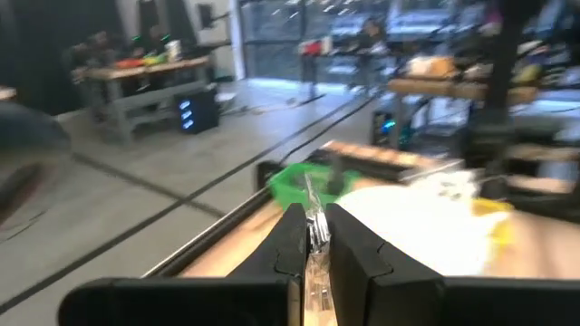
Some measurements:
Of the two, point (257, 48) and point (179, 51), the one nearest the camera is point (179, 51).
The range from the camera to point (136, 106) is 10.7 ft.
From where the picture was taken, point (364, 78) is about 14.1 ft away.
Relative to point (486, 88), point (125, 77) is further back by 8.6 ft.
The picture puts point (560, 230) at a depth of 1.7 ft.
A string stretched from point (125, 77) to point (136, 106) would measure 1.0 ft.
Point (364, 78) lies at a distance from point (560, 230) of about 13.4 ft.
